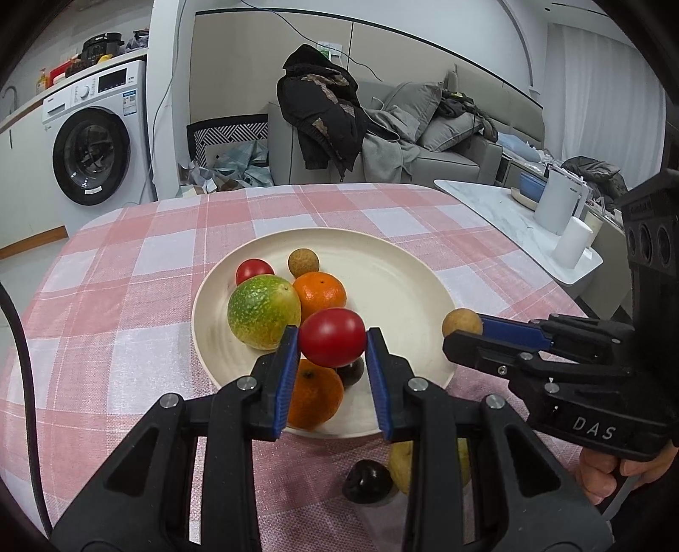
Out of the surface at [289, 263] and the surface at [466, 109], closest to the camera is the surface at [289, 263].
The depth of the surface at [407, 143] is 45 inches.
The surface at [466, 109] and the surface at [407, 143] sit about 22 inches from each other.
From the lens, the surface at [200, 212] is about 13 inches away.
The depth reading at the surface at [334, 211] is 14 inches.
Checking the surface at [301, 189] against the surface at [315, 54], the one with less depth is the surface at [301, 189].
